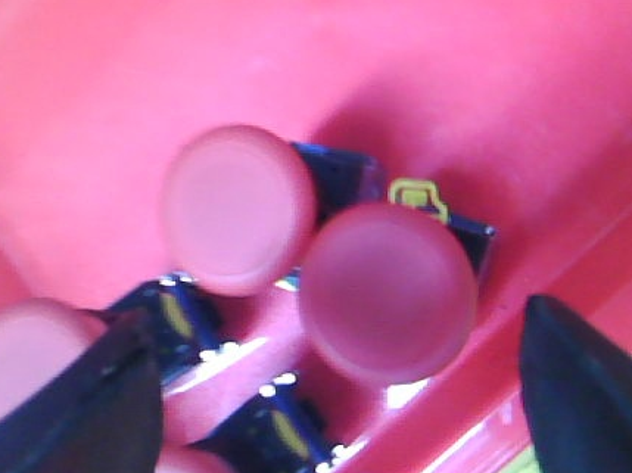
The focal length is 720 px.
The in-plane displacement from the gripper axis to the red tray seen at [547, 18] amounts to 6 cm right and 4 cm up.
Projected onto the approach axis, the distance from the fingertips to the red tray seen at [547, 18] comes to 11 cm.
